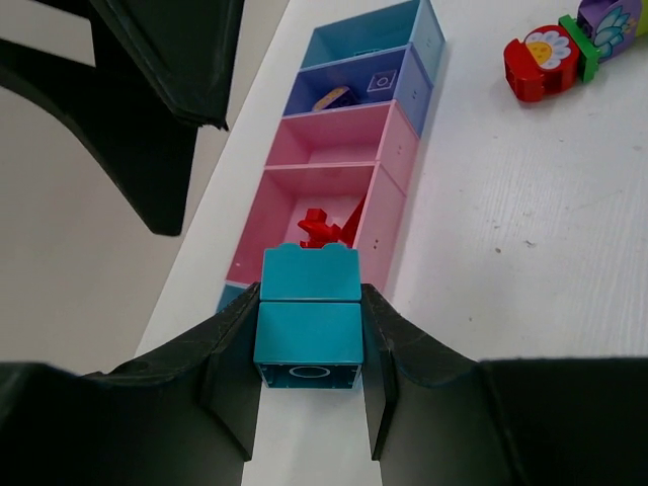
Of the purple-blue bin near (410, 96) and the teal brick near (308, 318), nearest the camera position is the teal brick.
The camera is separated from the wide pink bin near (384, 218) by 42 centimeters.
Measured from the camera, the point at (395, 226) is 44 centimeters away.
